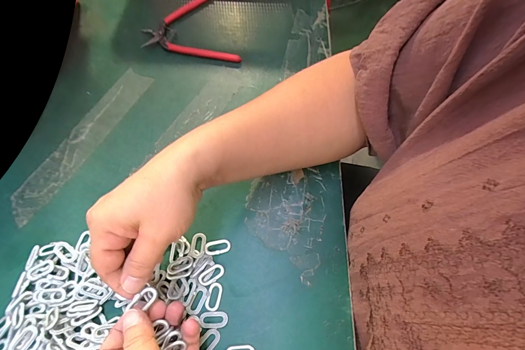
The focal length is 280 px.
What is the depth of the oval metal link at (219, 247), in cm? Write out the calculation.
Edge pixels: (205, 250), (230, 245)
Real size ≈ 2.7 cm
Size in the image = √((230 − 205)² + (250 − 245)²) = 25 px
Distance = focal length × real size / size in the image = 280 × 2.7 / 25 = 30.2 cm
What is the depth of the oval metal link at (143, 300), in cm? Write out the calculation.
Edge pixels: (149, 285), (126, 312)
Real size ≈ 2.7 cm
Size in the image = √((149 − 126)² + (312 − 285)²) = 35 px
Distance = focal length × real size / size in the image = 280 × 2.7 / 35 = 21.6 cm
